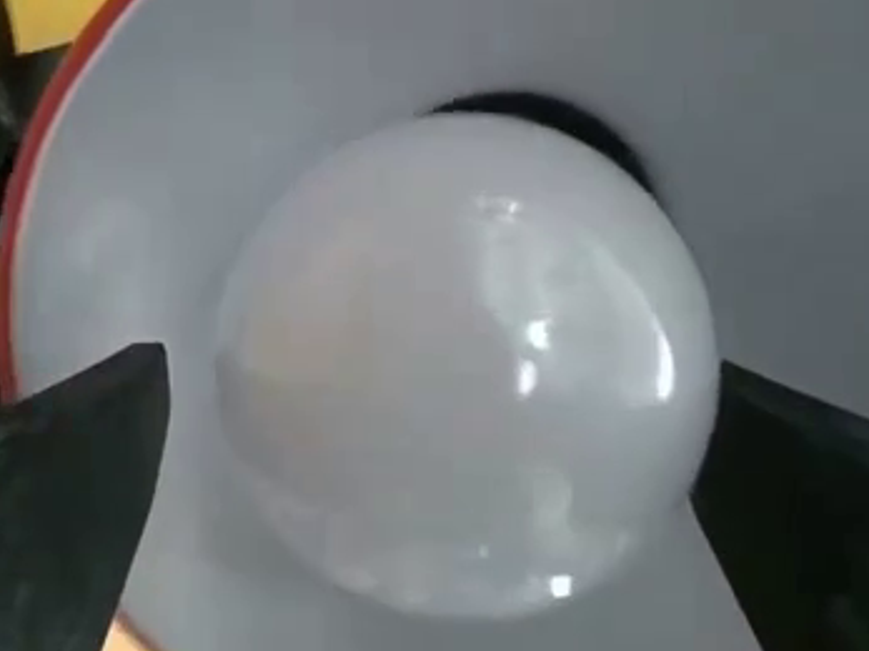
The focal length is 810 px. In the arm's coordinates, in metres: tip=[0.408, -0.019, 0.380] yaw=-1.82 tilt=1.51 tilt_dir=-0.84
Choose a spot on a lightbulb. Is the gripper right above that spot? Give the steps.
Lightbulb: pixel (464, 396)
Going straight down, the gripper lands at: (420, 384)
Offset right in the image ≈ -0.019 m, after correcting for the viewing angle (in raw pixels, the point is right of the landing spot)
Offset up in the image ≈ -0.011 m
Image right, in the arm's axes = (cos(yaw), sin(yaw)) = (cos(-1.82), sin(-1.82)) = (-0.247, -0.969)
Image up, in the arm's axes = (-sin(yaw), cos(yaw)) = (0.969, -0.247)
Move = offset right × image right + offset up × image up = -0.019 × (-0.247, -0.969) + (-0.011) × (0.969, -0.247) = (-0.006, 0.021) m
Goal = tip + move = (0.408, -0.019) + (-0.006, 0.021) = (0.402, 0.002) m
Length of the move = √((-0.006)² + 0.021²) = 0.022 m
Lined up (within 0.02 m)? 0.022 ≥ 0.02, so no
